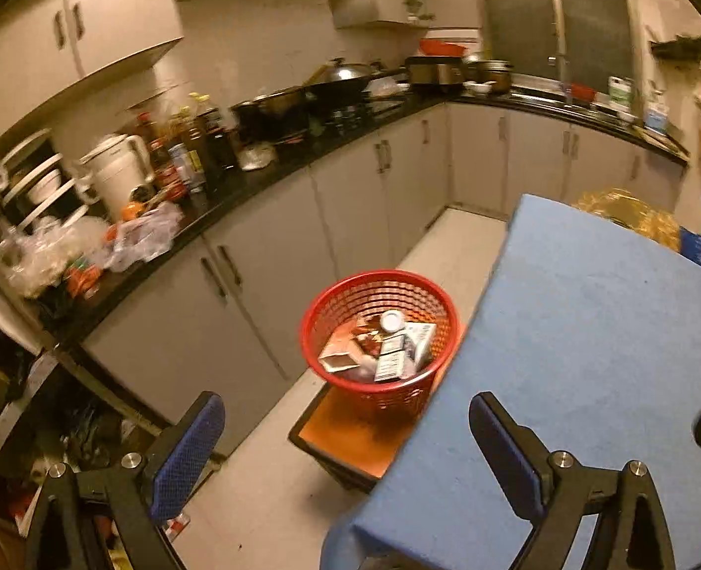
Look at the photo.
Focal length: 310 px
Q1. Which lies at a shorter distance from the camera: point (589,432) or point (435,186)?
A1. point (589,432)

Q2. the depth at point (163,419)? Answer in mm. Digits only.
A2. 690

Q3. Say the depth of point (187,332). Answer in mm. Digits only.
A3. 700

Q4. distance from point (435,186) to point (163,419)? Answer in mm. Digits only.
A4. 1702

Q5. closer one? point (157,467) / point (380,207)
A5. point (157,467)

